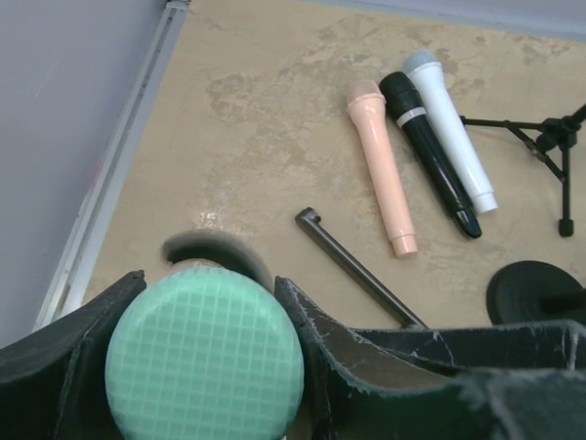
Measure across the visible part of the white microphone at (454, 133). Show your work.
True size ≈ 22.9 cm
Opposite edges: (415, 53), (493, 210)
Size in the image = sqrt((493 - 415)^2 + (210 - 53)^2) = 175 px
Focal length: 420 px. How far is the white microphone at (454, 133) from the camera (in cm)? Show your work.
Depth = focal length * true size / size in the image = 420 * 22.9 / 175 = 55.0 cm
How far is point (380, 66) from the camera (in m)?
0.605
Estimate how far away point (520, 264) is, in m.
0.481
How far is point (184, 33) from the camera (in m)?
0.641
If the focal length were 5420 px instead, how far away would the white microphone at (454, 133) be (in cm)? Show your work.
Depth = focal length * true size / size in the image = 5420 * 22.9 / 175 = 709.2 cm
